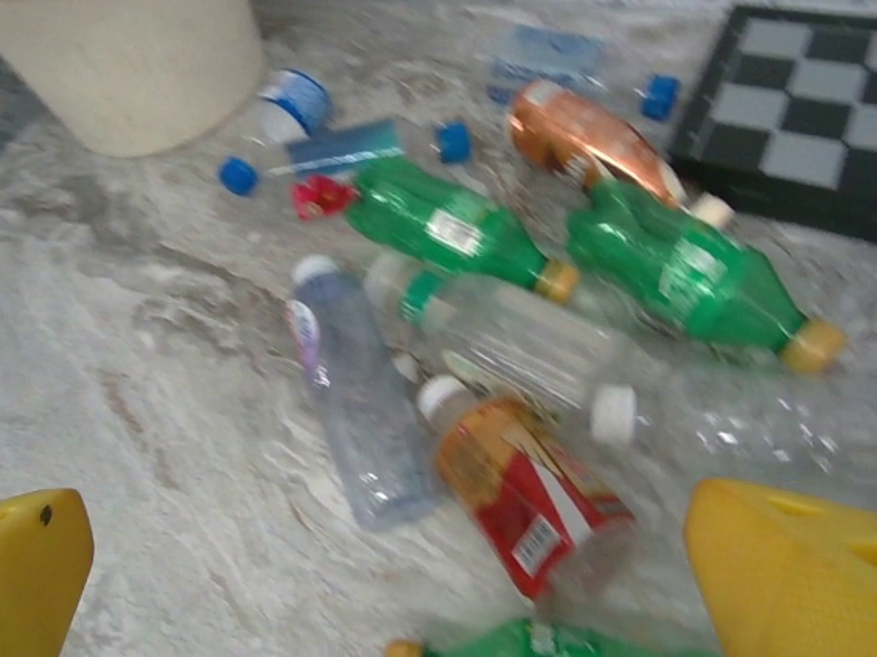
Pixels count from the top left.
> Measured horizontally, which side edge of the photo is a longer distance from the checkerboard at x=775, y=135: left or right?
left
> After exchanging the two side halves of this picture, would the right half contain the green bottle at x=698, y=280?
no
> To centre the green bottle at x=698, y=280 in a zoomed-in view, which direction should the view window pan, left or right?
right
